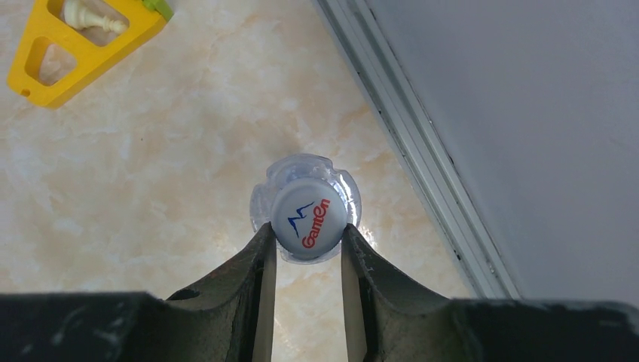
Question: Work out whether the metal wall rail at column 407, row 128 or the white Ganten bottle cap at column 310, row 217 is the more distant one. Answer in a sentence.
Answer: The metal wall rail is further.

Question: depth from camera for pixel column 435, row 199
[centimeters] No need to be exact. Answer in a sentence.
Answer: I'd estimate 34 centimeters.

Question: I'm wondering how far the metal wall rail at column 407, row 128 is from pixel column 549, row 221. [centimeters] No need to be exact. Tell me briefly.
Answer: About 15 centimeters apart.

Question: how far away is pixel column 460, row 204 from the camera in this shot
[centimeters] No need to be exact. Tell me briefly.
Answer: About 34 centimeters.

Question: Estimate the camera's range to pixel column 69, row 271. [centimeters] No need to be exact. Tell me briefly.
Answer: Approximately 29 centimeters.

Question: please estimate depth for pixel column 239, row 85
[centimeters] No need to be exact. Tell me briefly.
Answer: 30 centimeters, roughly.

Question: At what distance from the camera does pixel column 549, row 221 appear? [centimeters] No need to be exact. Tell me briefly.
Answer: 26 centimeters or so.

Question: Tell me the distance from the camera to pixel column 244, row 31. [centimeters] No need to be exact. Answer in a sentence.
Answer: The depth is 30 centimeters.

